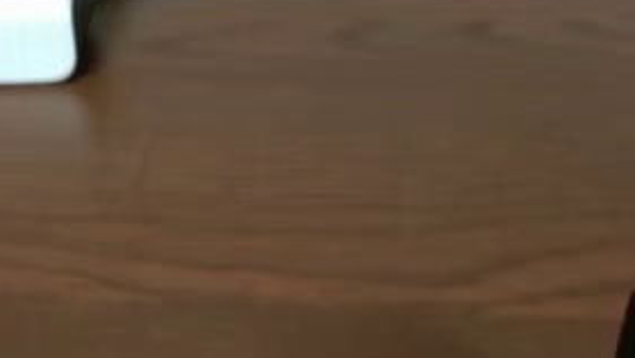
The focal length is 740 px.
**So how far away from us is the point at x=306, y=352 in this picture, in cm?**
30.7

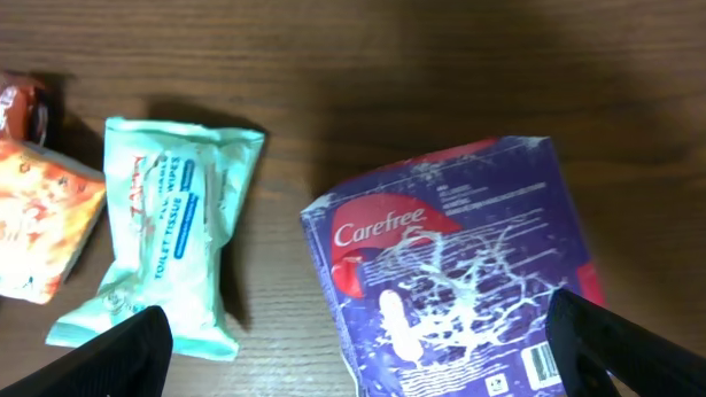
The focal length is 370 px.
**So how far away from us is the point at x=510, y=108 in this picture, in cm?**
22.8

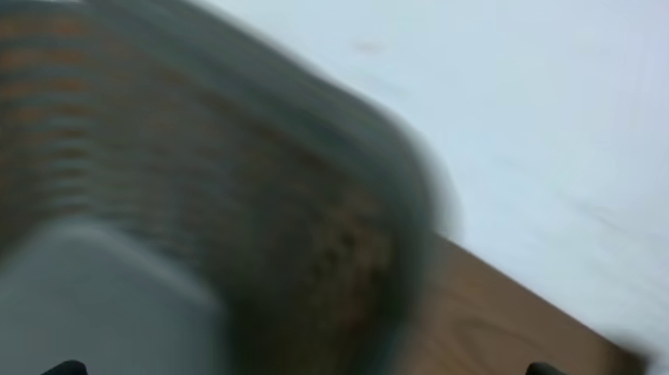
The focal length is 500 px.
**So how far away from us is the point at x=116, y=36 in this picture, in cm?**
30.1

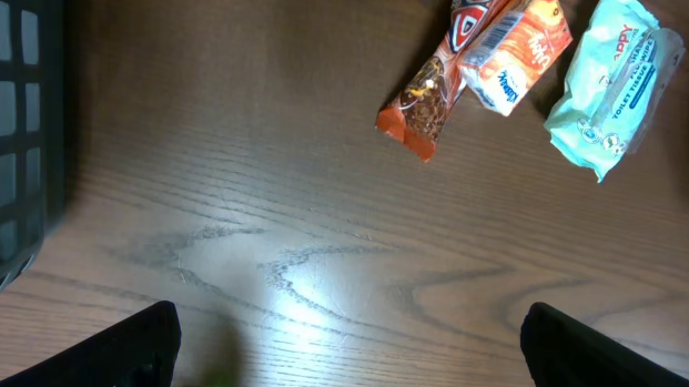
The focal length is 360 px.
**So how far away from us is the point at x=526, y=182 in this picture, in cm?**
30.6

